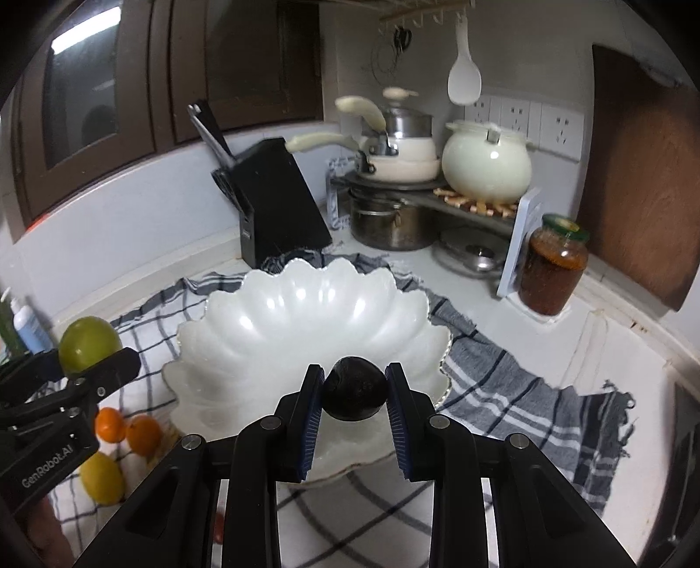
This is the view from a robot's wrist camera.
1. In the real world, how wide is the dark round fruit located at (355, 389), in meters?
0.026 m
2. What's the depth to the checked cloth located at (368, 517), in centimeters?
17.0 cm
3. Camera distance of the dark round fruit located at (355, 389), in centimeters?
10.6 cm
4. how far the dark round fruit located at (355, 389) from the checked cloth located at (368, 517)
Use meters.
0.157 m
